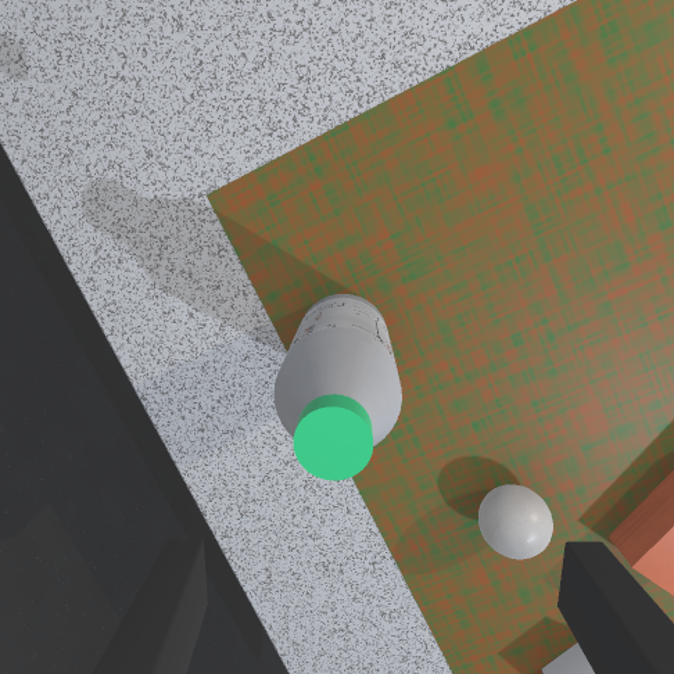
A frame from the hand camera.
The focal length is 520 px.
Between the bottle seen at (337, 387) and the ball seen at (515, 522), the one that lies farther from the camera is the ball.
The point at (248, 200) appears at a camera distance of 33.1cm.
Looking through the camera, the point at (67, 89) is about 31.9cm away.
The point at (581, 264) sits 33.4cm from the camera.
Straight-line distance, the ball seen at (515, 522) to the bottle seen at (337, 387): 19.0cm.
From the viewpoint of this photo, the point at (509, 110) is 31.3cm away.
